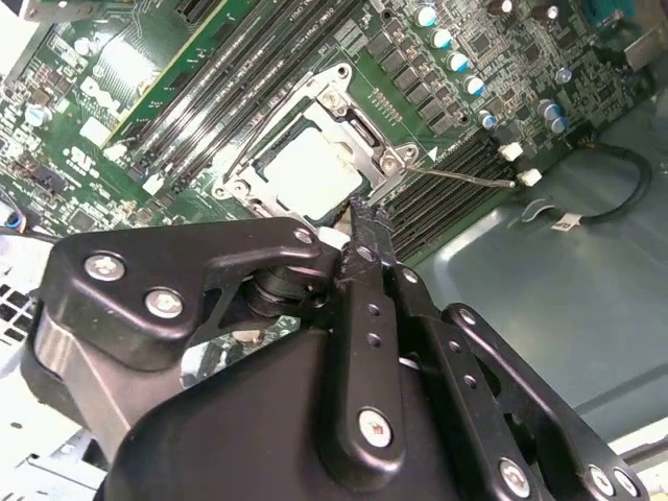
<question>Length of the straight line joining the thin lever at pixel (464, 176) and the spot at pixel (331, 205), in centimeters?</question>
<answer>I get 7.7 centimeters.</answer>
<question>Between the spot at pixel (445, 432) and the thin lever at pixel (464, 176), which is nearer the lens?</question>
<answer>The spot at pixel (445, 432), it seems.</answer>
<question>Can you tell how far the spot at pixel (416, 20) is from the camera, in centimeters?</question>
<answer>The spot at pixel (416, 20) sits about 19.2 centimeters away.</answer>
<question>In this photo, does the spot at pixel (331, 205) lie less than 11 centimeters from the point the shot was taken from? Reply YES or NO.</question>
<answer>NO.</answer>
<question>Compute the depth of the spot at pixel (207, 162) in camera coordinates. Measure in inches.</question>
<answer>I'd say 8.8 inches.</answer>
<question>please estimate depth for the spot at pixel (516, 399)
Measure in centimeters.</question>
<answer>About 9.9 centimeters from the camera.</answer>
